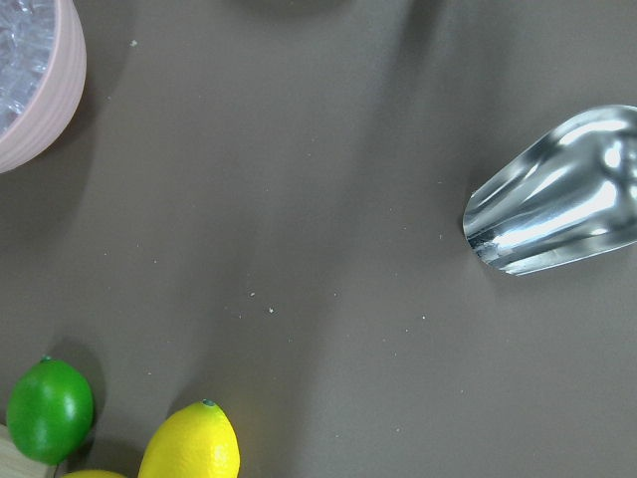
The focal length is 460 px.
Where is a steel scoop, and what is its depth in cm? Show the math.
Position in the image: (560, 204)
Edges: (540, 137), (576, 260)
Span in pixels = √((576 − 540)² + (260 − 137)²) = 128 px
Physical span ≈ 9.4 cm
Depth = focal length × physical span / span in pixels = 460 × 9.4 / 128 = 33.8 cm
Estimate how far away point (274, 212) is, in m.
0.366
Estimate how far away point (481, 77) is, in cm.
36.8
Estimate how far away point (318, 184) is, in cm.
36.6
